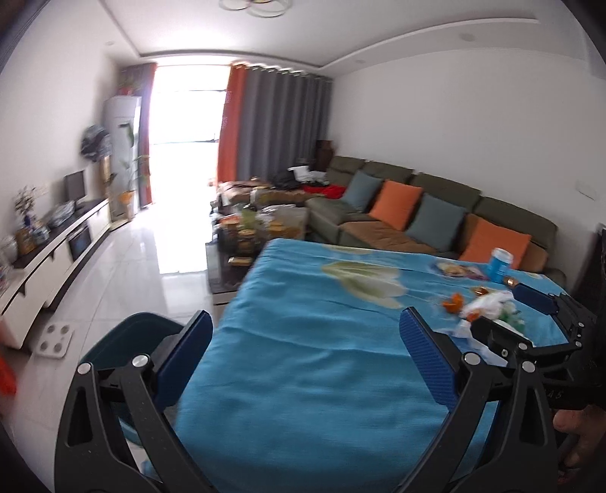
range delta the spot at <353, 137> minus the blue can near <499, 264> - 2.747 meters
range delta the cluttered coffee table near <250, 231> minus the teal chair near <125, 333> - 0.882 meters
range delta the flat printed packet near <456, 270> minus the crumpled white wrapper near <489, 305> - 0.199 meters
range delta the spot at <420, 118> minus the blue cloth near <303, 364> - 1.809 meters
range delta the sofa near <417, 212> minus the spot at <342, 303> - 1.498 meters
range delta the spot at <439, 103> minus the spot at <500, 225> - 0.555 meters
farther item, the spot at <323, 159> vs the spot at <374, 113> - the spot at <323, 159>
